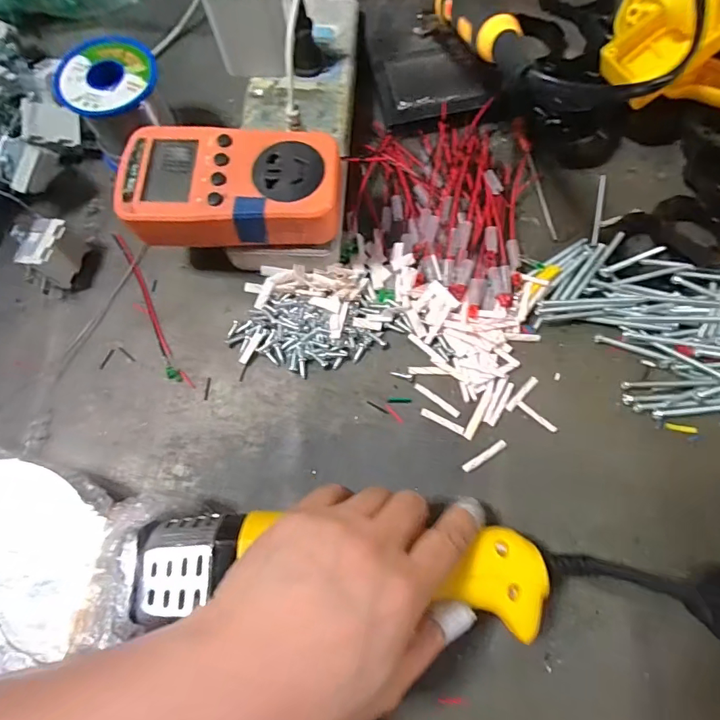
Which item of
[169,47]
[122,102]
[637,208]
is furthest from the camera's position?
[169,47]

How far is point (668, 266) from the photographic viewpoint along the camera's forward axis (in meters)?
0.299

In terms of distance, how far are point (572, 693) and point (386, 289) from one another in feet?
0.817

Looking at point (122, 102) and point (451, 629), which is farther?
point (122, 102)

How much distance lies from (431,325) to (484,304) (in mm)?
38

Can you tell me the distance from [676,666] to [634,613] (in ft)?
0.101

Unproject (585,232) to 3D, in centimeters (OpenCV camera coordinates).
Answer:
(15.7, -8.9, 31.8)

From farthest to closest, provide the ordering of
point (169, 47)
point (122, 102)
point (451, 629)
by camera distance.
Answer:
1. point (169, 47)
2. point (122, 102)
3. point (451, 629)

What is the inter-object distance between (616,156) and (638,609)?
30.5cm

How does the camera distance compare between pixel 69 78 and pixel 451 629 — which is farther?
pixel 69 78

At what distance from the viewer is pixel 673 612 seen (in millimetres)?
244

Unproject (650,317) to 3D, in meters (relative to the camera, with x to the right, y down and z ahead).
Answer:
(0.186, -0.027, 0.292)

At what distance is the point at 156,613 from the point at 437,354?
0.205 metres

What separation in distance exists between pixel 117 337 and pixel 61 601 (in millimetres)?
159

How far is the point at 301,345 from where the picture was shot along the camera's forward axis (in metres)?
0.295

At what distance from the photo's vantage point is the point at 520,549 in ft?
0.767

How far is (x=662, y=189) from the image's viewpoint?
0.326 metres

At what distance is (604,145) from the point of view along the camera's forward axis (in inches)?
13.15

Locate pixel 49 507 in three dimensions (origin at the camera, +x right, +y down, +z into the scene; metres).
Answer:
(-0.161, 0.077, 0.236)

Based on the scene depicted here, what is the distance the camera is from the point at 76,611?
221 mm

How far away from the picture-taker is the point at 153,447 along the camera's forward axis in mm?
282

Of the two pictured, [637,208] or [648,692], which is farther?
[637,208]

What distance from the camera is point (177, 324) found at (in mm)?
308
